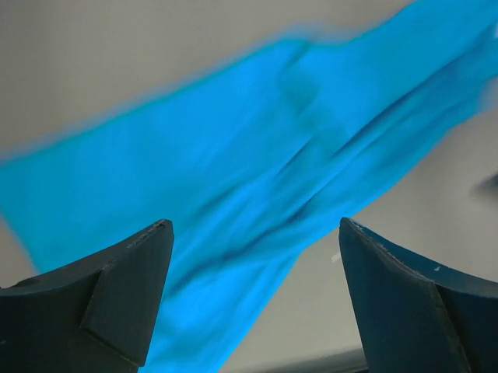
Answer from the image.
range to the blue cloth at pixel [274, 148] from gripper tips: 7.4 inches
